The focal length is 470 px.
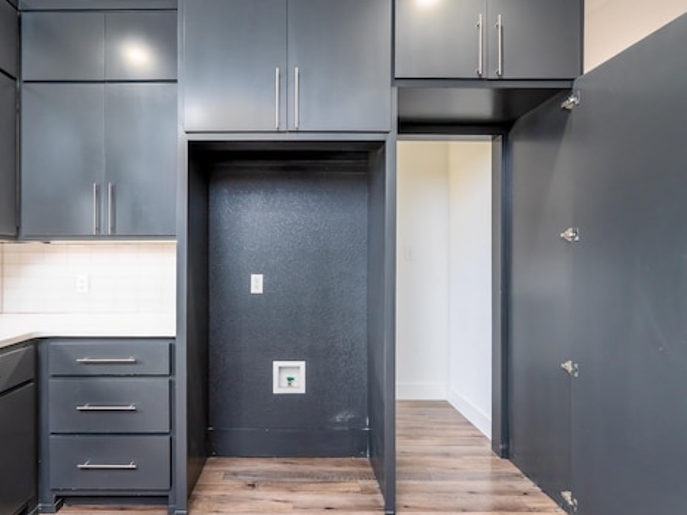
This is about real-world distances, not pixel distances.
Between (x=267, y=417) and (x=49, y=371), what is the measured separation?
1247 mm

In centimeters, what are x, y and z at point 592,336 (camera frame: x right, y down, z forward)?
(104, 34, 212)

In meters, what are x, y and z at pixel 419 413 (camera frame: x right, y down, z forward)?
(0.56, 1.18, 3.65)

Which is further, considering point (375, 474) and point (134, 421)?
point (375, 474)

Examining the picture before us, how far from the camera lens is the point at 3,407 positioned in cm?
179

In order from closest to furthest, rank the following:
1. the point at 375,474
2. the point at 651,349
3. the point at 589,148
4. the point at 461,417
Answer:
1. the point at 651,349
2. the point at 589,148
3. the point at 375,474
4. the point at 461,417

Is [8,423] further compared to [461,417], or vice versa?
[461,417]

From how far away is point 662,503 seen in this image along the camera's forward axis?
1.74 metres

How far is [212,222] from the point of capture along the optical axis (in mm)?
2754

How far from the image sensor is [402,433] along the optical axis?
325 centimetres

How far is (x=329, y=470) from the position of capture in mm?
2647

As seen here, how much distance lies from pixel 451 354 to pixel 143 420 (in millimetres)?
2548

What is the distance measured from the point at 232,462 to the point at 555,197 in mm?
2246

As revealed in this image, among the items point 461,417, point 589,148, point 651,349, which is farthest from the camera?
point 461,417

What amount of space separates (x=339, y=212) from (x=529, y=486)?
1795 millimetres

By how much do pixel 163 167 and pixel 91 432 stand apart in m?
1.34

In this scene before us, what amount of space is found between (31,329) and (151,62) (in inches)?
57.7

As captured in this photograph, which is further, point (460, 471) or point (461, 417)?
point (461, 417)

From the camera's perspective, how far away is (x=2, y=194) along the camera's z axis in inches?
85.0

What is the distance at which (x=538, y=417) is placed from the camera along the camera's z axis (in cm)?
257

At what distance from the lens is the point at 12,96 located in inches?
87.8

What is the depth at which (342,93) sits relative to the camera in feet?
7.10

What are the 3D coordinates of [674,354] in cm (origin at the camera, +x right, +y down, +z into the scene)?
(110, 32, 170)
